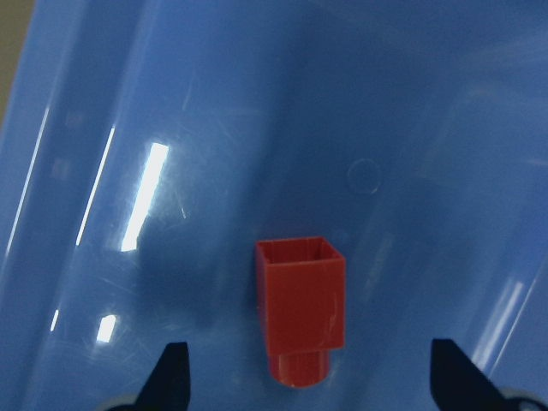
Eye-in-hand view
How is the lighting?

Dim, with some bright reflections.

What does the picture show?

A red plastic-looking block lies in a shiny blue bin, with dark gripper tips visible at the bottom edge.

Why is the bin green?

The bin is actually blue, not green.

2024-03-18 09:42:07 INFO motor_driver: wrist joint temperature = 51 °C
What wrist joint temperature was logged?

The logged wrist joint temperature was 51 °C.

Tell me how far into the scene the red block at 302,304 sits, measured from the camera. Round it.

15 centimeters.

